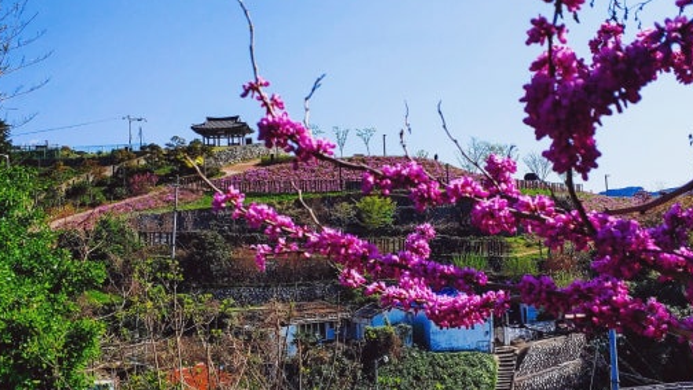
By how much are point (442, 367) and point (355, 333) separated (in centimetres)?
324

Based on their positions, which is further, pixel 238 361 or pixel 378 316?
pixel 378 316

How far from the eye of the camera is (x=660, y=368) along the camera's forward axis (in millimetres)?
21344

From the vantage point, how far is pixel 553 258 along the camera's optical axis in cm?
2728

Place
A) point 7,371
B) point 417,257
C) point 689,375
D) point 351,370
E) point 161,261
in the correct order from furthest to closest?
point 161,261 → point 689,375 → point 7,371 → point 351,370 → point 417,257

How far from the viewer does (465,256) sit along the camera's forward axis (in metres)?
28.0

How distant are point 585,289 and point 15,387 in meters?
6.44

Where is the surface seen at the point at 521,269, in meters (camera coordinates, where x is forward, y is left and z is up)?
(27.46, -6.88, -2.94)

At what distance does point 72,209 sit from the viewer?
1348 inches

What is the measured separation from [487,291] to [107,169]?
43.0m

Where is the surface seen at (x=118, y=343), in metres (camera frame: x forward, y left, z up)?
(11.05, 3.47, -2.28)

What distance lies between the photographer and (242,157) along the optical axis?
47.2m

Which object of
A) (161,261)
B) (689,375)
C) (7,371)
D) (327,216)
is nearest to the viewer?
(7,371)

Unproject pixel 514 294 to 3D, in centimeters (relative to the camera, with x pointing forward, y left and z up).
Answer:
(247, -59, -35)

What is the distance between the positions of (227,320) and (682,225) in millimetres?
17832

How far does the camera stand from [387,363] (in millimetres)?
20539

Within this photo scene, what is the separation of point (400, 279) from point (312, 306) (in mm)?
21794

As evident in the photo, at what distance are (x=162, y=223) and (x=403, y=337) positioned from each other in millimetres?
15483

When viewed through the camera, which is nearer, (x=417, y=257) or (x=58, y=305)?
(x=417, y=257)

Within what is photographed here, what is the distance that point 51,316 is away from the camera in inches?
304

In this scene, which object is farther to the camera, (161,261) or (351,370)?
(161,261)

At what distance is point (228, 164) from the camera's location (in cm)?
4592

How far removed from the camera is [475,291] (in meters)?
2.68
